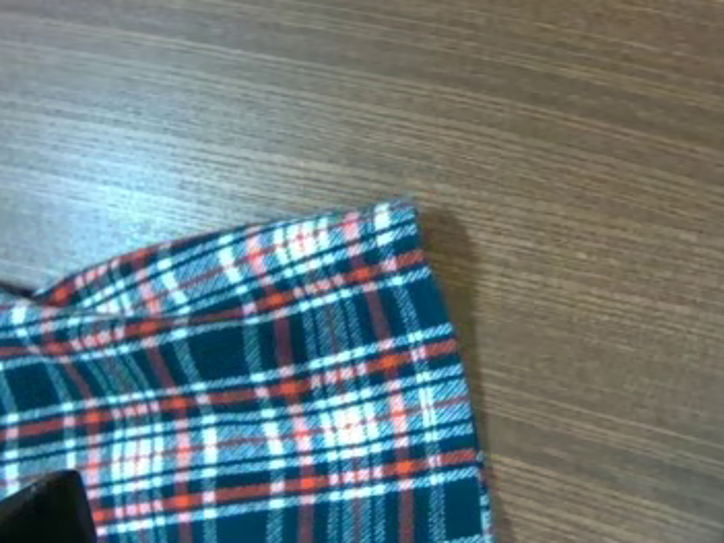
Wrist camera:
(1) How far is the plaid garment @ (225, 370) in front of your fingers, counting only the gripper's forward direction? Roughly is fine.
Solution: About 14 cm
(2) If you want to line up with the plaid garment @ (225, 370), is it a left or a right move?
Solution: Left
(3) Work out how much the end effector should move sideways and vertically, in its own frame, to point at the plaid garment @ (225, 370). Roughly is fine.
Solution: Left by 8 cm / down by 7 cm
